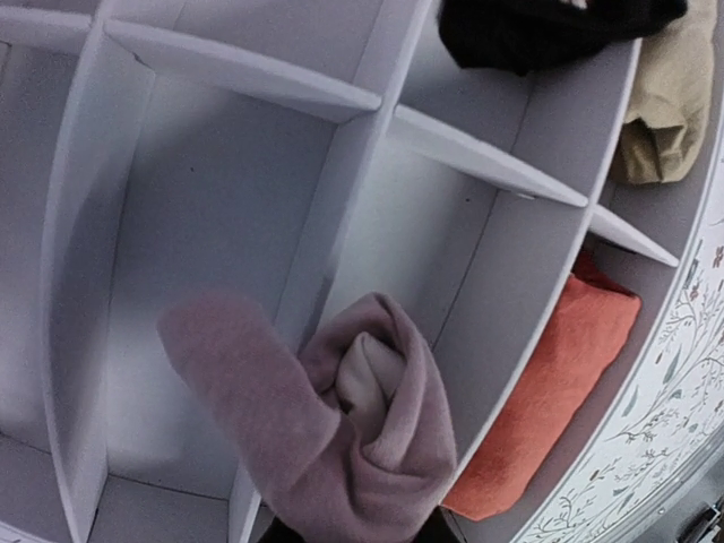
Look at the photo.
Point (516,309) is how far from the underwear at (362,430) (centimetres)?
Roughly 5.8 cm

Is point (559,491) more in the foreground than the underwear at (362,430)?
No

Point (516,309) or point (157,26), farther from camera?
Point (516,309)

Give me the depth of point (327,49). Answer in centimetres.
Roughly 9.9 cm

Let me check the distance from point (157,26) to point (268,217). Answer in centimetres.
Roughly 6.3 cm

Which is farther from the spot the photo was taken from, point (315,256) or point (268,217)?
Point (268,217)

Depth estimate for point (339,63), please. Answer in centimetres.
Roughly 10.1 cm

